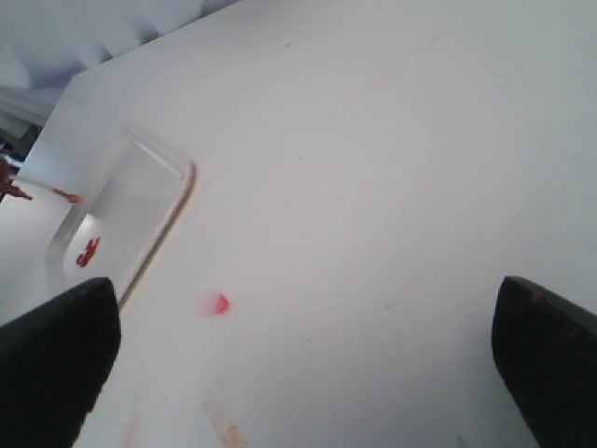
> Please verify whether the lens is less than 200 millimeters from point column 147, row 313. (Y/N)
N
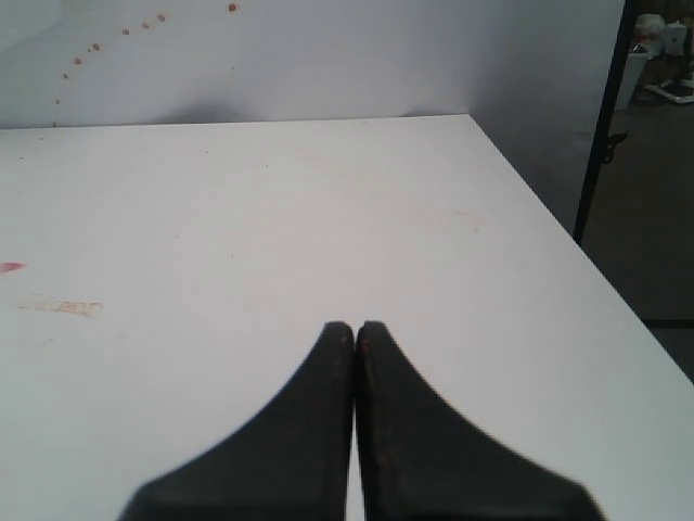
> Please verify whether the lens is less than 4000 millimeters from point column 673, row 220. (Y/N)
Y
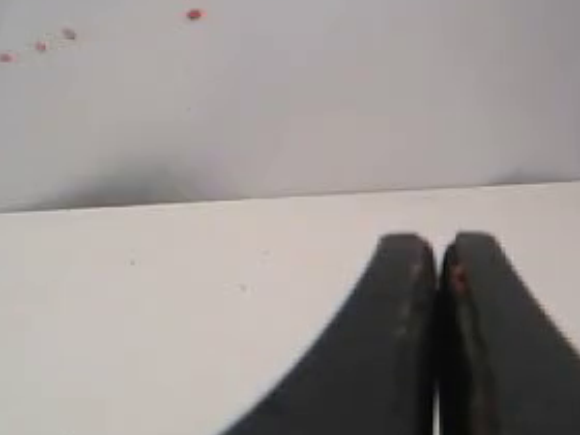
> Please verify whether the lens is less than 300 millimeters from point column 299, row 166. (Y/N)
N
